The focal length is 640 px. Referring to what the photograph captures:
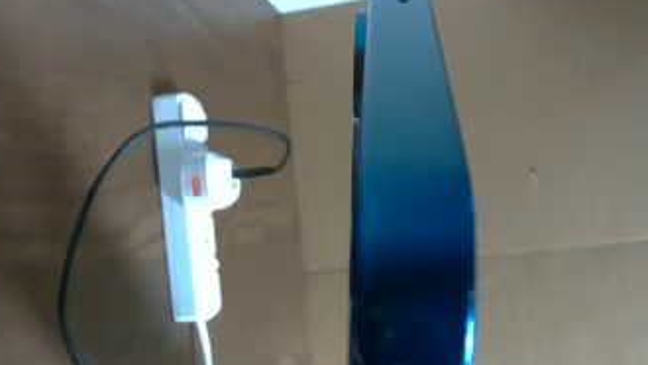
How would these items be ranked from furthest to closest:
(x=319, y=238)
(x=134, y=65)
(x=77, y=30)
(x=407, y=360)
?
1. (x=319, y=238)
2. (x=134, y=65)
3. (x=77, y=30)
4. (x=407, y=360)

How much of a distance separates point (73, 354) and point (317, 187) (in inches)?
23.14

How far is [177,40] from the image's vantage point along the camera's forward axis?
0.66m

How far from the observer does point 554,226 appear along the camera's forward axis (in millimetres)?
883

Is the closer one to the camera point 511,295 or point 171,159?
point 171,159

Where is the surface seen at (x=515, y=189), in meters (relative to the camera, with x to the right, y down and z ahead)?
(0.277, 0.010, 0.900)

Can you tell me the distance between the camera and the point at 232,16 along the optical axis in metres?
0.82

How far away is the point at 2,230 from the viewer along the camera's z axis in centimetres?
39.7

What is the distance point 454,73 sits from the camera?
3.059 feet

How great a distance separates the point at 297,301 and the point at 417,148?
0.90 meters

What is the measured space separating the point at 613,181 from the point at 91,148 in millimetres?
685

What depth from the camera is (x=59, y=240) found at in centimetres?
44.4

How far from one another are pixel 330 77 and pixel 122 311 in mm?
581

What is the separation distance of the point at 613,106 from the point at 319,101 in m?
0.43

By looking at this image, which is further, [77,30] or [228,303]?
[228,303]

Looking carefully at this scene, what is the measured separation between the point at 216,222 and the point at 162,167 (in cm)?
13.0

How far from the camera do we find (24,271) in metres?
0.41

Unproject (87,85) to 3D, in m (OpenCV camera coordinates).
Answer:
(-0.176, -0.072, 0.500)

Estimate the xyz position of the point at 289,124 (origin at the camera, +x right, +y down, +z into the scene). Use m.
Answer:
(-0.050, -0.090, 1.010)

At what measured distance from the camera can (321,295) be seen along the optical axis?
986mm

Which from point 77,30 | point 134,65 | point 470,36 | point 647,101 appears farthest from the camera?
point 470,36

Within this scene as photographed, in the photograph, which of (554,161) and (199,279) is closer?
(199,279)

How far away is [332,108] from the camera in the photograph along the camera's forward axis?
3.261ft
